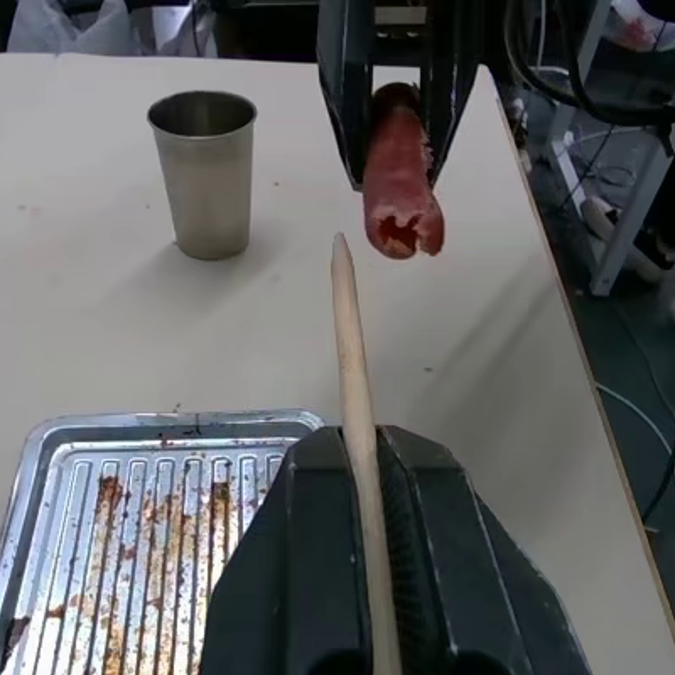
The estimated width of the cup is 5.0cm.
Taking its longest dimension, the cup measures about 9.6cm.
